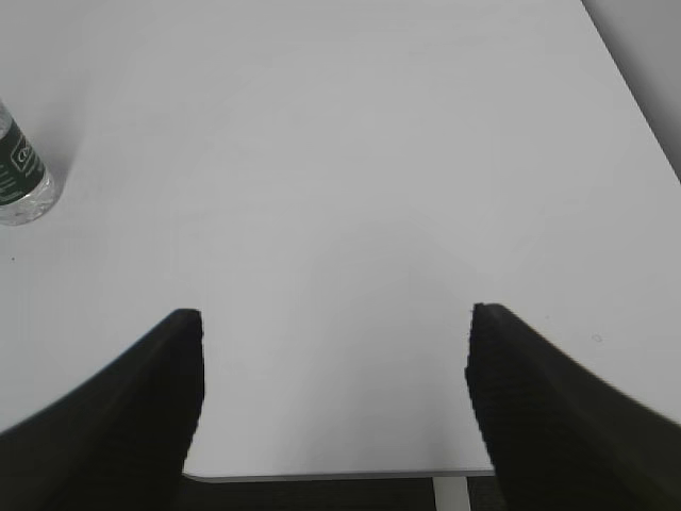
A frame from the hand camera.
fingertips to the bottle at pixel (29, 194) along approach axis - 27.8 cm
the bottle at pixel (29, 194) horizontal offset from tool tip - Left: 22.6 cm
